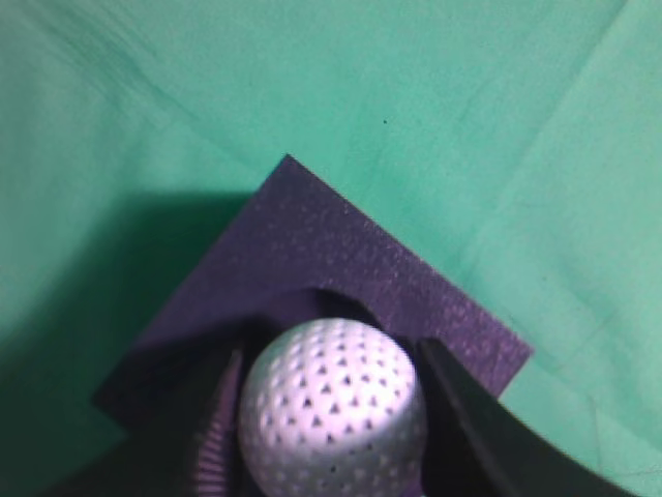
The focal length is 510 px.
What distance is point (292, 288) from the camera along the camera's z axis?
0.13 m

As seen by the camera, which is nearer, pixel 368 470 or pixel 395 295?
pixel 368 470

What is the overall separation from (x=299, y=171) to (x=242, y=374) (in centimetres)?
5.4

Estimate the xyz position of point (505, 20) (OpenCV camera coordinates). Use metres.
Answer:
(0.074, -0.090, 0.220)

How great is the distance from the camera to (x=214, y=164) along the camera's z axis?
0.708 ft

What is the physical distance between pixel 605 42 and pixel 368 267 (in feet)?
0.54

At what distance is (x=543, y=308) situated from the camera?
0.690 feet

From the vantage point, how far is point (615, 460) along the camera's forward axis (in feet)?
0.67

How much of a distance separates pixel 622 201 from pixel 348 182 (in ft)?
0.37

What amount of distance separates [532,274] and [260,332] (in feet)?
0.43

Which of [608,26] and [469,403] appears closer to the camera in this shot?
[469,403]

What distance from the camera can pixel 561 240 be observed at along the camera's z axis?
0.695 feet

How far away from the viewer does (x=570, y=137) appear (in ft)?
0.71

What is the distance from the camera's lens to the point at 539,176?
0.21 metres

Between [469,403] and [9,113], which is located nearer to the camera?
[469,403]

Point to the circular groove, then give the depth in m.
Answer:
(347, 300), 0.127 m

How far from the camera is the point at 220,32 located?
0.727 ft

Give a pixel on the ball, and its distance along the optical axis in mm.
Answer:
(331, 409), 91 mm

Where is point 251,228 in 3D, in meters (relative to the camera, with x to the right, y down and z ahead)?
(-0.021, 0.000, 0.130)
